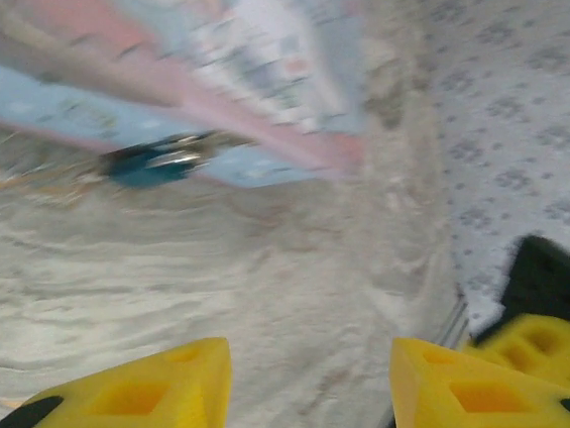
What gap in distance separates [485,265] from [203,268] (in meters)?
0.597

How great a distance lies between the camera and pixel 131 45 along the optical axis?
0.105 meters

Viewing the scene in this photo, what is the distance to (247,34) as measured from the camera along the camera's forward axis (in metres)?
0.143

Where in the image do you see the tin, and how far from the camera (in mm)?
[219,60], 130 mm

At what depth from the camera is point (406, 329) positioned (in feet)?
1.461

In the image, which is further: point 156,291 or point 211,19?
point 156,291

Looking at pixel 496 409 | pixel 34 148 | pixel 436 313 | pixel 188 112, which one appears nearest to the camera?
pixel 496 409

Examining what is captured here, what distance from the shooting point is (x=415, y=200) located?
50.5 centimetres

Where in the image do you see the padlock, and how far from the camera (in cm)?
(158,161), 16.1 cm

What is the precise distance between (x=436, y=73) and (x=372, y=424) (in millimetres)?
558

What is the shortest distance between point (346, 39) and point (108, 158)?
0.433 feet

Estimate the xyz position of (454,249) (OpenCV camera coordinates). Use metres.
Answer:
(0.301, 0.064, 0.688)

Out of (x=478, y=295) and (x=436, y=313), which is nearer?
(x=436, y=313)

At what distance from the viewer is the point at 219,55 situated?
0.130 metres

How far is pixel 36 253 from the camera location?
0.151 m

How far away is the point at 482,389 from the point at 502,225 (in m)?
0.657

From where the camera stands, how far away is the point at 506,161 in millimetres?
619

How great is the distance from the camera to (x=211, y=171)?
203 mm

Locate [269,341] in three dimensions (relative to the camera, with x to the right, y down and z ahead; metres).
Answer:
(-0.009, 0.081, 0.254)
